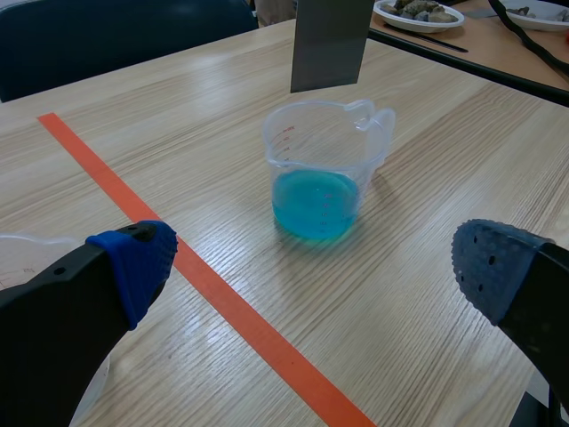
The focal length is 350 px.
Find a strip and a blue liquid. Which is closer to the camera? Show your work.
Strip: at (321, 395), depth ≈ 21.2 cm
Blue liquid: at (315, 202), depth ≈ 27.0 cm
Comparison: 21.2 < 27.0
Answer: strip
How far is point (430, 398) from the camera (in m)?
0.214
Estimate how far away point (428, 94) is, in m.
0.498
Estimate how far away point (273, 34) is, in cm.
64.0
